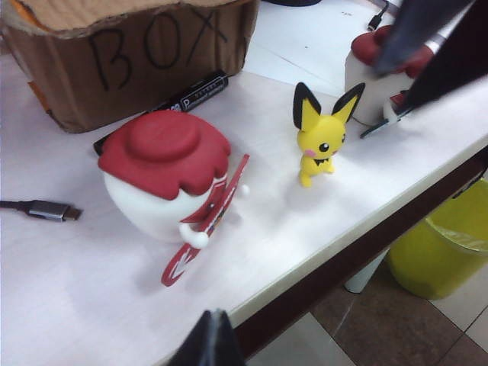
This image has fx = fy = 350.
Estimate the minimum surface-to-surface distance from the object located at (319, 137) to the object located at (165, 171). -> About 0.051 m
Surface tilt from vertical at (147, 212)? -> About 6 deg
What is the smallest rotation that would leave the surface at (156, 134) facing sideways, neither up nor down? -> About 84 deg
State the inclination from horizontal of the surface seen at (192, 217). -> About 86 deg
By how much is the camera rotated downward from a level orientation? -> About 46 deg
